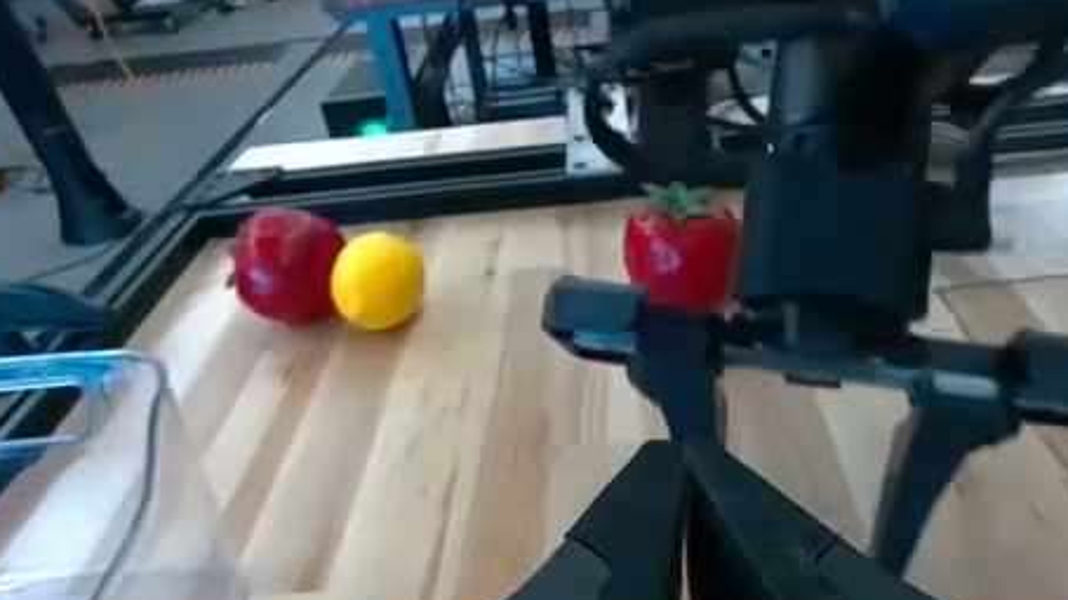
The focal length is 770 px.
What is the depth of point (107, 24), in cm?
448.9
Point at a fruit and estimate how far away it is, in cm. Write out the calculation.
Pixel: (379, 267)
Endpoints: (377, 234), (377, 330)
Apparent span = 330 − 234 = 96 px
Physical span ≈ 5.7 cm
Depth = focal length × physical span ÷ apparent span = 770 × 5.7 ÷ 96 = 45.7 cm
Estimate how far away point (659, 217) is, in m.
0.416
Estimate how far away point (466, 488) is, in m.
0.345
